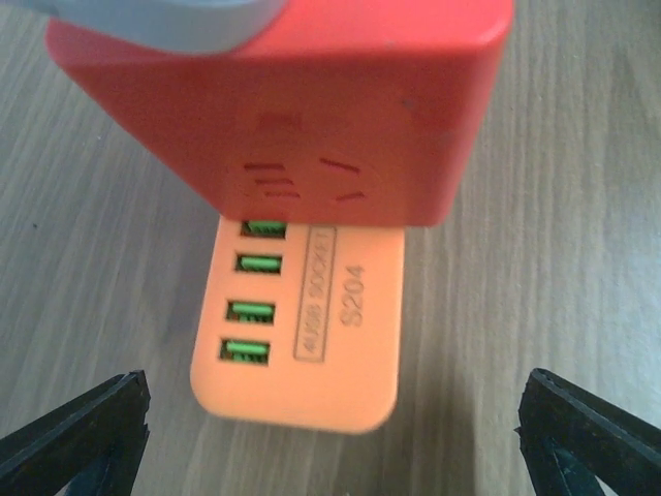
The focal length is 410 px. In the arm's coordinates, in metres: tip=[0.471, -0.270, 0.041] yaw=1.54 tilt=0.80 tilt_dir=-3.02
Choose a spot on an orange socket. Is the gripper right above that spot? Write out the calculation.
Orange socket: at (296, 345)
Where the gripper would land: (332, 397)
Gap right in the picture ~ -0.007 m
Gap up in the picture ~ 0.012 m
Picture right, in the arm's axes = (cos(yaw), sin(yaw)) = (cos(1.54), sin(1.54)) = (0.031, 1.000)
Picture up, in the arm's axes = (-sin(yaw), cos(yaw)) = (-1.000, 0.031)
Move = gap right * picture right + gap up * picture up = -0.007 * (0.031, 1.000) + 0.012 * (-1.000, 0.031) = (-0.012, -0.007) m
New position = tip + move = (0.471, -0.270) + (-0.012, -0.007) = (0.459, -0.277) m
Length of the move = sqrt((-0.012)**2 + (-0.007)**2) = 0.014 m
Lined up (within 0.02 m)? 0.014 < 0.02, so yes
